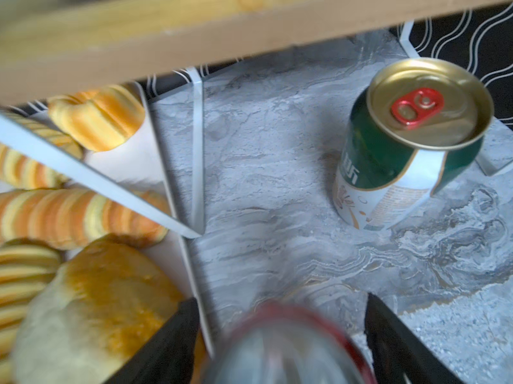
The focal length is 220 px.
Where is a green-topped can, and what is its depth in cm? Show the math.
Pixel: (422, 112)
Edges: (364, 90), (441, 187)
Size in the image = √((441 − 364)² + (187 − 90)²) = 124 px
True size ≈ 6.0 cm
Depth = focal length × true size / size in the image = 220 × 6.0 / 124 = 10.6 cm
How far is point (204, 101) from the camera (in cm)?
28.0
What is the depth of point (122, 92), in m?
0.241
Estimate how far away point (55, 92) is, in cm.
6.7
